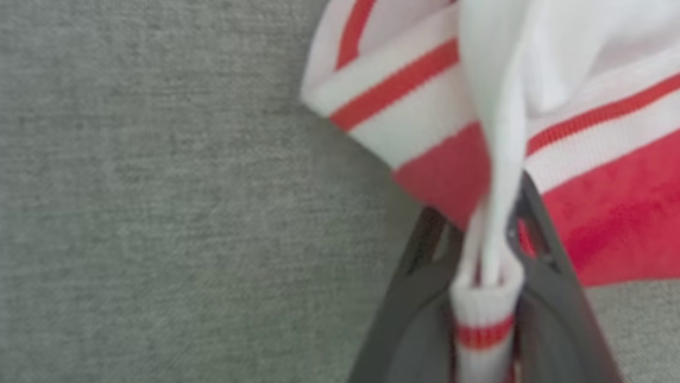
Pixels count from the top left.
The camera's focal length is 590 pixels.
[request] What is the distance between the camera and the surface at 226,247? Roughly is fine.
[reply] That's 0.11 m.
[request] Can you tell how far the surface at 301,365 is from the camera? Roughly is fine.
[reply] Estimated at 0.12 m.
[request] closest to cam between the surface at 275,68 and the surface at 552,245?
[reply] It looks like the surface at 552,245 is nearer.
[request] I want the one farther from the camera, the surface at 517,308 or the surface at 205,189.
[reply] I'd go with the surface at 205,189.
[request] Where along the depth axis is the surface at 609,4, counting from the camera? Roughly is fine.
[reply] 0.09 m.
